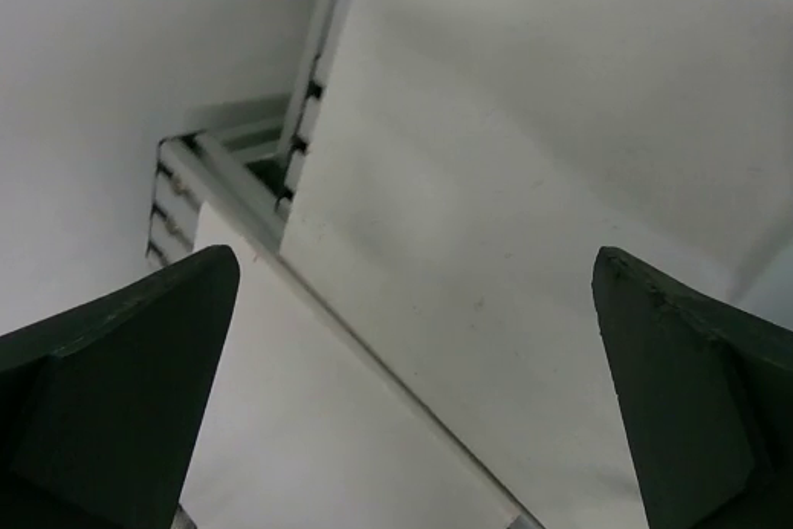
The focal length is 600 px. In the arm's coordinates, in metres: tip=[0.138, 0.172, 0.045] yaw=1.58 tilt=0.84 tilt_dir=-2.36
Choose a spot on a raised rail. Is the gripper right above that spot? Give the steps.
Raised rail: at (309, 109)
Spot straight below the gripper: (521, 201)
Gap right in the image ≈ -0.113 m
Gap up in the image ≈ 0.015 m
Image right, in the arm's axes = (cos(yaw), sin(yaw)) = (cos(1.58), sin(1.58)) = (-0.009, 1.000)
Image up, in the arm's axes = (-sin(yaw), cos(yaw)) = (-1.000, -0.009)
Move = gap right × image right + gap up × image up = -0.113 × (-0.009, 1.000) + 0.015 × (-1.000, -0.009) = (-0.014, -0.113) m
New position = tip + move = (0.138, 0.172) + (-0.014, -0.113) = (0.124, 0.059) m
Length of the move = √((-0.014)² + (-0.113)²) = 0.114 m
Lined up (within 0.02 m)? 0.114 ≥ 0.02, so no
